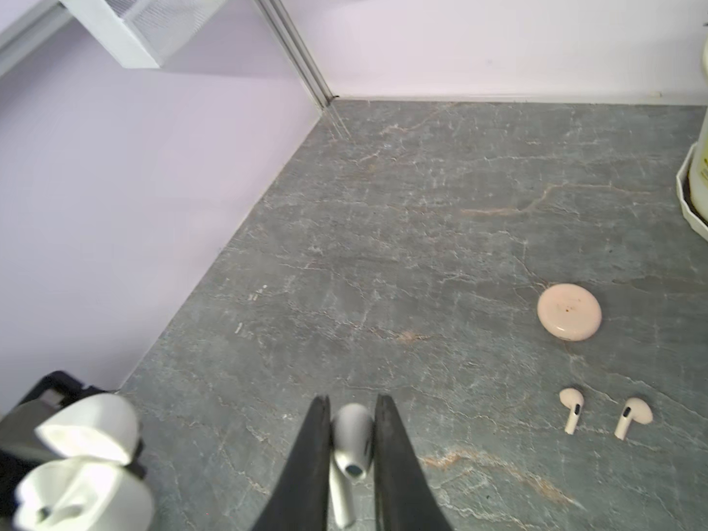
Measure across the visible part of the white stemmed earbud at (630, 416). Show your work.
Physical span ≈ 2.6 cm
Endpoints: (617, 425), (648, 405)
Apparent span = sqrt((648 - 617)^2 + (425 - 405)^2) = 37 px
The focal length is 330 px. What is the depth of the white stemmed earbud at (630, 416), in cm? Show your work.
Depth = focal length * physical span / apparent span = 330 * 2.6 / 37 = 23.2 cm
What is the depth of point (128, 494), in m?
0.116
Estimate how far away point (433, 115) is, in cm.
55.9
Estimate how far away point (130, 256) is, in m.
0.566
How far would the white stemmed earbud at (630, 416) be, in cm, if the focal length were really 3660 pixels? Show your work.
Depth = focal length * physical span / apparent span = 3660 * 2.6 / 37 = 257.2 cm
